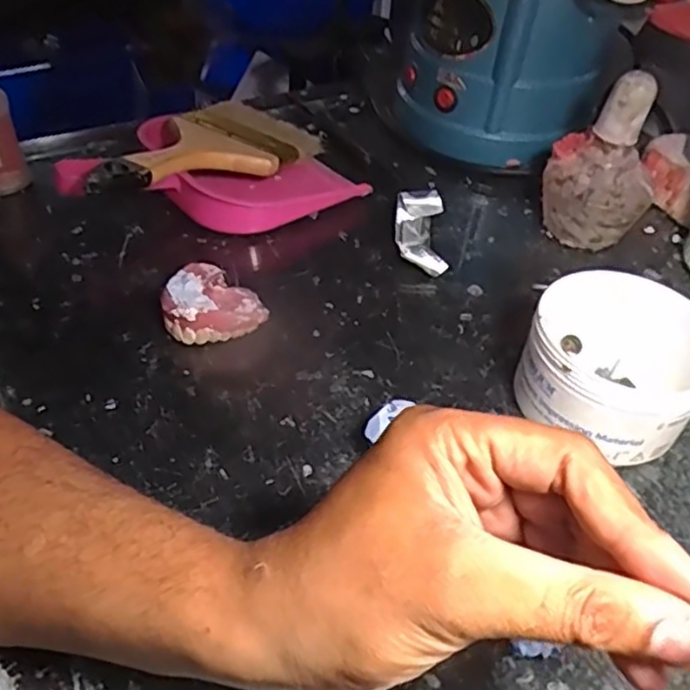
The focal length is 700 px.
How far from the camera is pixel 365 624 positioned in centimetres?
19.6

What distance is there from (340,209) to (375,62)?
0.20 meters

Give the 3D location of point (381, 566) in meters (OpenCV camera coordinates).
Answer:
(0.010, 0.062, 0.198)

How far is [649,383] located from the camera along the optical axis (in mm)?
358

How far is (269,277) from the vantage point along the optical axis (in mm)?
472

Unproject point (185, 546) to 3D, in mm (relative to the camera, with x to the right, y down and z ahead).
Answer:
(-53, 67, 231)

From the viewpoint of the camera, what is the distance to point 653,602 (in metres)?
0.18

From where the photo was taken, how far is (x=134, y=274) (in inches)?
18.10

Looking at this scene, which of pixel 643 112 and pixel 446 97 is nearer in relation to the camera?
pixel 643 112

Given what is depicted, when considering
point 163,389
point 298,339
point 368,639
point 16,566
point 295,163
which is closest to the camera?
point 368,639

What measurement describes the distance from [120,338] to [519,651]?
0.896 feet

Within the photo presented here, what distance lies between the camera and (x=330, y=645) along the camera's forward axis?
20.1 centimetres

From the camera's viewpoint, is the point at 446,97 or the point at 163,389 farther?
the point at 446,97

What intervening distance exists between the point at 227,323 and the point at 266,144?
0.20 meters

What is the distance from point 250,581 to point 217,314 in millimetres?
214

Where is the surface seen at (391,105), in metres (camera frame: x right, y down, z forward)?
(0.043, -0.223, 0.645)

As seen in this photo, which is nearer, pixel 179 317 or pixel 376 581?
pixel 376 581

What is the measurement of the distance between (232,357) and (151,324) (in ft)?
0.18

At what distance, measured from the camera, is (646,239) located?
53.2 cm

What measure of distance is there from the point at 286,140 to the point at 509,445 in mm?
416

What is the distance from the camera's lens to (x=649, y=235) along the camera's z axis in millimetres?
535

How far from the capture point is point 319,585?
8.06 inches

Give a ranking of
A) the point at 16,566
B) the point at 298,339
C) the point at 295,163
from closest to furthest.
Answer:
1. the point at 16,566
2. the point at 298,339
3. the point at 295,163
